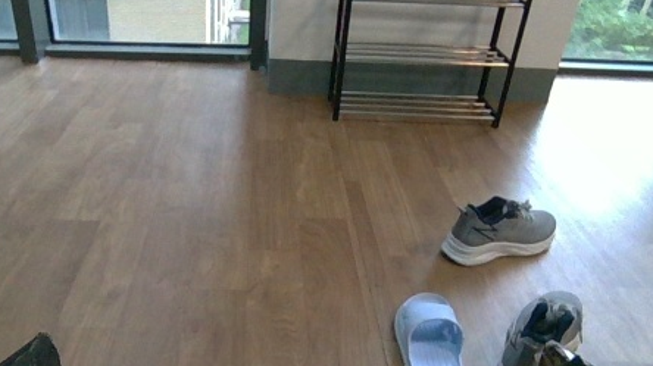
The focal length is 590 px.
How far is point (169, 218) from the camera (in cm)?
114.1
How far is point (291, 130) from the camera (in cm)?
153.6
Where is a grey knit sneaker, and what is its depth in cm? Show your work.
Pixel: (497, 228)
Endpoints: (445, 237), (554, 218)
Size in the image = √((554 − 445)² + (237 − 218)²) = 111 px
Actual size ≈ 20.6 cm
Distance = focal length × actual size ÷ size in the image = 590 × 20.6 ÷ 111 = 109.5 cm
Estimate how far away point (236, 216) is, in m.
1.15
